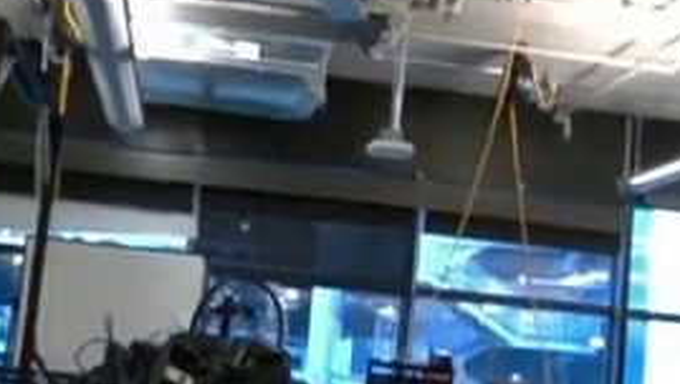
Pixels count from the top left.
### How far does pixel x=365, y=155 lie from the point of view of this shot?
A. 30 feet
B. 15 feet
B

### Depth reading at pixel x=385, y=253?
A. 8 feet
B. 15 feet
B

### Which one is deeper in the image, pixel x=585, y=183 or pixel x=385, y=44?
A. pixel x=385, y=44
B. pixel x=585, y=183
B

